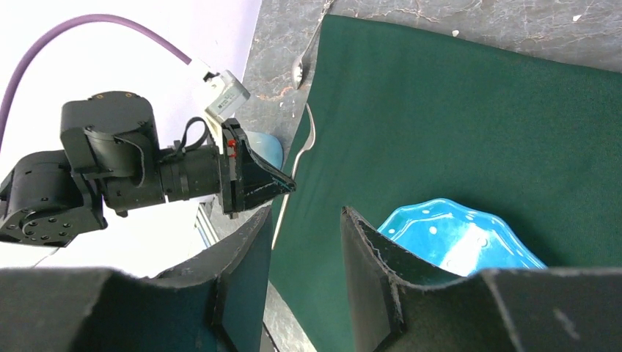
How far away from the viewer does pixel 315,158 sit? Close to 48.2 centimeters.
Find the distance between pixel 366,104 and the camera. Somewhere near 40.4 centimeters.
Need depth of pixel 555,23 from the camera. Depth: 25.2 centimeters.
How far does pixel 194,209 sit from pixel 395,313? Estimated: 93.2 centimeters.
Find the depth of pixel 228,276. The depth is 7.0 centimeters.
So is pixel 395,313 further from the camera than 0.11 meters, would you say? No
